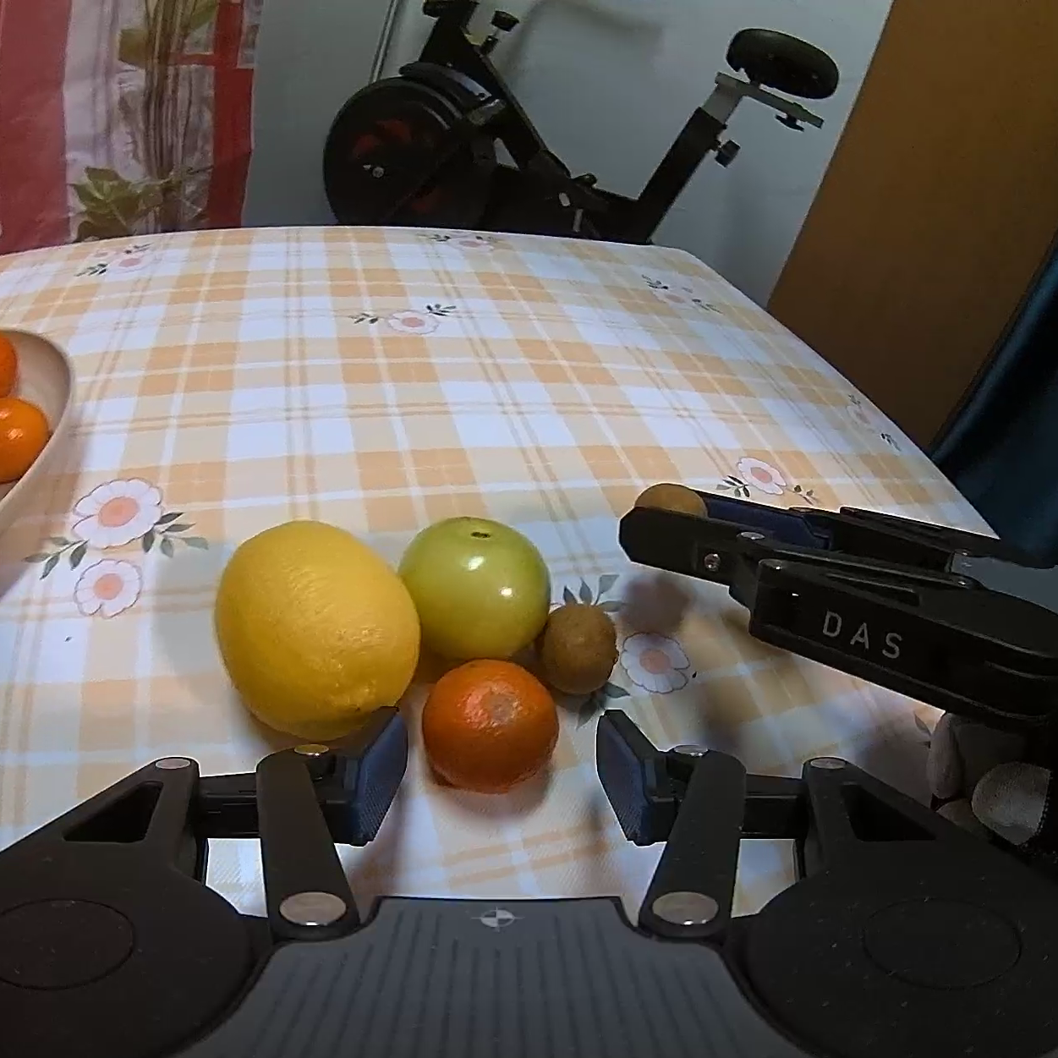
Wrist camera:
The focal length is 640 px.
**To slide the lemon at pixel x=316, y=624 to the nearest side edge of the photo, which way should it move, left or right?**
left

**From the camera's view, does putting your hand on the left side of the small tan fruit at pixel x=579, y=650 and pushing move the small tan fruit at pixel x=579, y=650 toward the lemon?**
no

